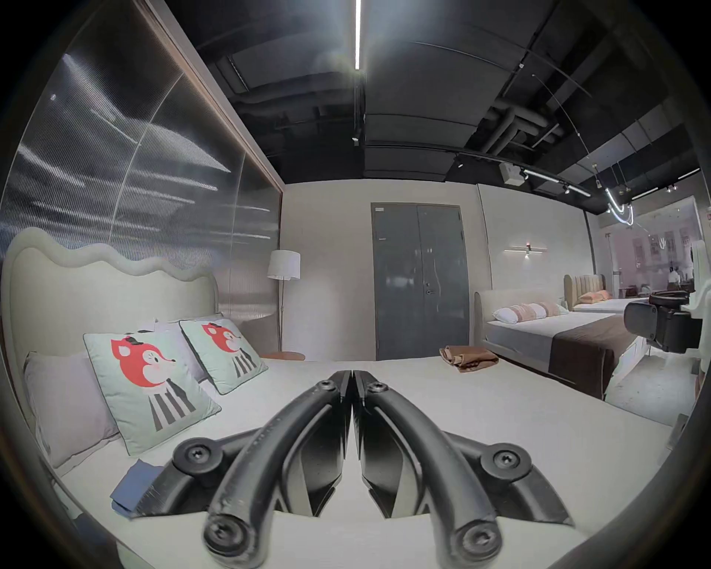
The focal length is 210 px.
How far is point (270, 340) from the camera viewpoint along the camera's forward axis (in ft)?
8.159

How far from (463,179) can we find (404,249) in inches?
69.83

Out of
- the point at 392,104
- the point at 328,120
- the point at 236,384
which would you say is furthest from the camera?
the point at 328,120

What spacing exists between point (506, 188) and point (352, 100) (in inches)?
121.55

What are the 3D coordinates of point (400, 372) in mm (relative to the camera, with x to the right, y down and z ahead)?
(246, 485, 1079)

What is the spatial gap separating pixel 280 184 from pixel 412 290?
2556 millimetres

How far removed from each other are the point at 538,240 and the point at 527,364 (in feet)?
8.670

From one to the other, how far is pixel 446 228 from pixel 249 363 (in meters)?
3.098

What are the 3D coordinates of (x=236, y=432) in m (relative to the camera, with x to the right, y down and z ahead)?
(-0.377, 0.468, 0.485)

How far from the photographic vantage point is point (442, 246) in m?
2.984

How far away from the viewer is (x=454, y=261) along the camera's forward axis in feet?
9.733

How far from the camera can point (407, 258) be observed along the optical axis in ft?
9.774

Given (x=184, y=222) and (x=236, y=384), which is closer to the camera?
(x=236, y=384)

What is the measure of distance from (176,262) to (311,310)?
2019 millimetres

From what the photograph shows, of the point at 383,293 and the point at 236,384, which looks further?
the point at 383,293

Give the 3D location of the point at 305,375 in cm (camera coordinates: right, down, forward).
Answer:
(-27.5, 49.8, 106.0)

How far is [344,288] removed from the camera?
2948 millimetres

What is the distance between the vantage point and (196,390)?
53.8cm

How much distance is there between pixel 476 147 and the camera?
2948 mm

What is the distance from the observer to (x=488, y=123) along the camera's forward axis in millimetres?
2368

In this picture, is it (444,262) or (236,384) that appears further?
(444,262)

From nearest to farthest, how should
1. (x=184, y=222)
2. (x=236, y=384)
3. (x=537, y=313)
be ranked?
(x=236, y=384), (x=184, y=222), (x=537, y=313)

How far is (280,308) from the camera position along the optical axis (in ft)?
9.509
